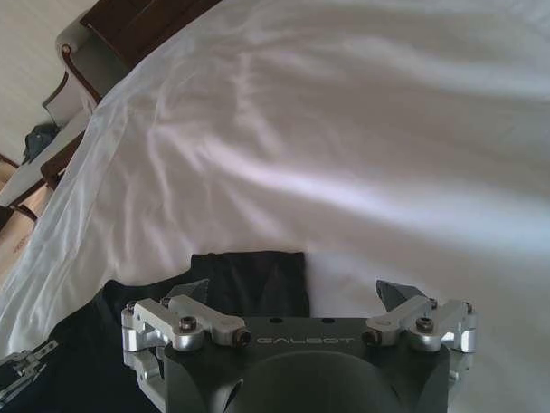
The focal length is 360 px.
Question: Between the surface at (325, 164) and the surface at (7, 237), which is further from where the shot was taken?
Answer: The surface at (7, 237)

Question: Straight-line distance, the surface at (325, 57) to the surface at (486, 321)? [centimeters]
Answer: 39.6 centimetres

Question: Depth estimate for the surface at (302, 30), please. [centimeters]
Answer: 58.6 centimetres

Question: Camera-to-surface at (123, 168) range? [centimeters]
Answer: 75.5 centimetres

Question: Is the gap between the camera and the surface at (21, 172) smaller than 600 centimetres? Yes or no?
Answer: Yes

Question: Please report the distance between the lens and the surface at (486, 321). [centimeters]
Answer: 20.7 centimetres

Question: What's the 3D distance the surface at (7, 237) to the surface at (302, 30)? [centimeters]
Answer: 441.8 centimetres

